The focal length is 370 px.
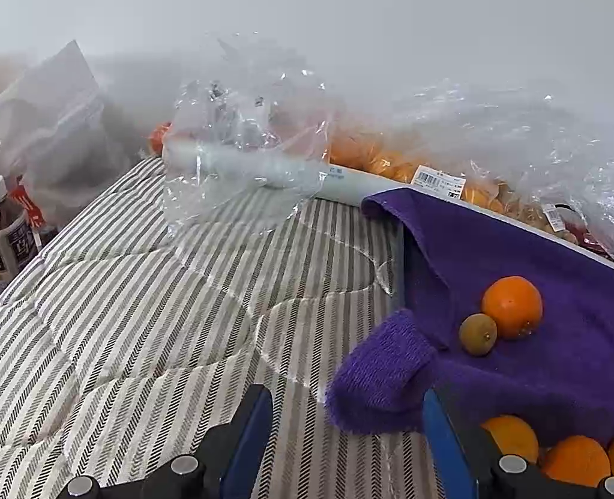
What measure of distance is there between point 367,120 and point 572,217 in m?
0.280

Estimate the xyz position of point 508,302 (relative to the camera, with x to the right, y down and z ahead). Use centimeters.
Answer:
(12.5, 3.1, 20.6)

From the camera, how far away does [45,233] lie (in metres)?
0.365

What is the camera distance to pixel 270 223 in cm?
30.1

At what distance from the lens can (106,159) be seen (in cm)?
42.5

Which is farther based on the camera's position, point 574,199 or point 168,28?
point 168,28

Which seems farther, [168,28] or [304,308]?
[168,28]

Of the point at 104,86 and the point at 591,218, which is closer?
the point at 591,218

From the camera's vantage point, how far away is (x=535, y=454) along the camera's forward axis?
0.416 ft

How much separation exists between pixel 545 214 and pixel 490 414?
31.9cm

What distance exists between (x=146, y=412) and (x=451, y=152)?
41.1 centimetres

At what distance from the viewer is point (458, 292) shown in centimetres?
25.4

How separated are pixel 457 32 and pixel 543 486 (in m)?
0.483

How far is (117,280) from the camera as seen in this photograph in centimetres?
21.6

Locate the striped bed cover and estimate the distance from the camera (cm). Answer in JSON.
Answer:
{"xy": [126, 315], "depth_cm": 19.3}

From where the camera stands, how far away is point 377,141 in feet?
1.398

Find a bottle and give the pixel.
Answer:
(3,234)

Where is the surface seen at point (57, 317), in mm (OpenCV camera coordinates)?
(-148, 34, 180)

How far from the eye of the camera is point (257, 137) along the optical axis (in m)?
0.296
